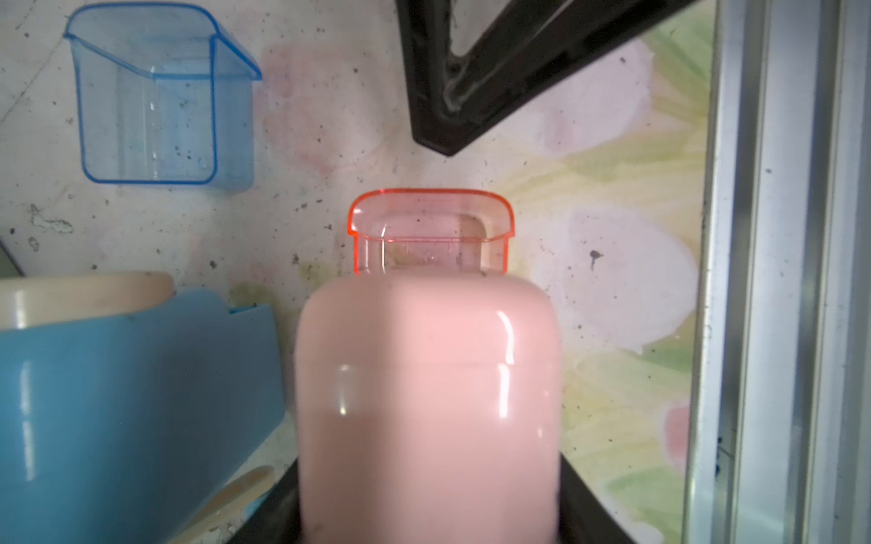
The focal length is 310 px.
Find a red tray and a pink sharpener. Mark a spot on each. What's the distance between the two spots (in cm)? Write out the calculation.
Red tray: pixel (429, 230), depth ≈ 13.3 cm
Pink sharpener: pixel (427, 401), depth ≈ 5.4 cm
Difference across the image ≈ 3.7 cm
Depth difference = 13.3 − 5.4 = 7.9 cm
Straight-line distance = √(difference across the image² + depth difference²) = √(3.7² + 7.9²) = 8.7 cm
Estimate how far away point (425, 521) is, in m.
0.06
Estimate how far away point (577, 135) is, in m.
0.13
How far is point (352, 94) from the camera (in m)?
0.13
